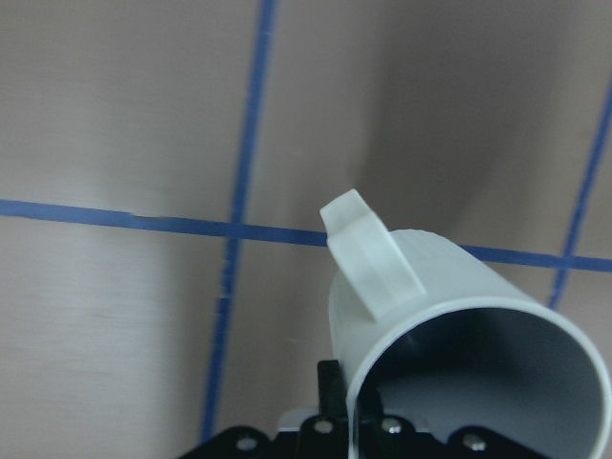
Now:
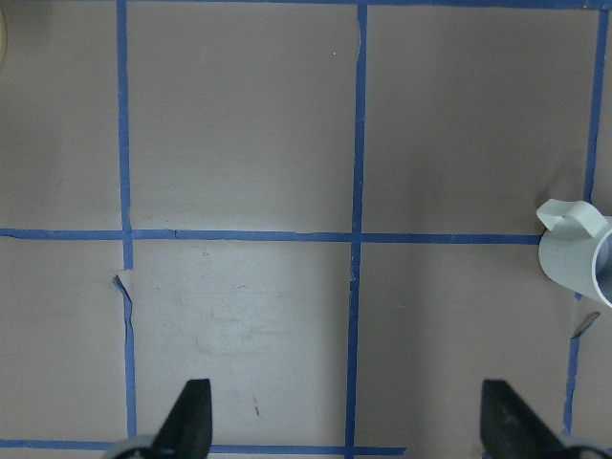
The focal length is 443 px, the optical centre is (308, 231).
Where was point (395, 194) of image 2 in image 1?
[305, 167]
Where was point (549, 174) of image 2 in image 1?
[535, 162]
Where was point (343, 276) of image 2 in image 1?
[212, 289]
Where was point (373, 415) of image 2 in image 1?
out of view
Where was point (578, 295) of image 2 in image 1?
hidden
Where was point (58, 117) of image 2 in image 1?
out of view
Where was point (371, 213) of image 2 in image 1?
[264, 194]
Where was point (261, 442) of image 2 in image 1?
out of view
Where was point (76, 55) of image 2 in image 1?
out of view
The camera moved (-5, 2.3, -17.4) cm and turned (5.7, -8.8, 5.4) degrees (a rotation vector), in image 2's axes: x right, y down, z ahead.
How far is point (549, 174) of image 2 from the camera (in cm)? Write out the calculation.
In image 1: (535, 162)
Lens distortion: small
Corrected for the turn = (535, 162) rotated by (-5.7, 8.8, -5.4) degrees = (619, 176)
Disparity in x = 619 - 549 = 70 px
Pixels from centre = 619 - 308 = 311 px
Depth = (focal length × move right - pixels from centre × move ahead) / disparity = (443 × (-5) - 311 × (-17.4)) / 70 = (-2215 - (-5411.4)) / 70 = 3196.4 / 70 = 45.7 cm
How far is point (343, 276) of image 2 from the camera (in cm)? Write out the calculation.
In image 1: (212, 289)
Lens distortion: small
Corrected for the turn = (212, 289) rotated by (-5.7, 8.8, -5.4) degrees = (288, 339)
Disparity in y = 339 - 276 = 63 px
Pixels from centre = 339 - 231 = 108 px
Depth = (focal length × move down - pixels from centre × move ahead) / disparity = (443 × 2.3 - 108 × (-17.4)) / 63 = (1018.9 - (-1879.2)) / 63 = 2898.1 / 63 = 46.0 cm
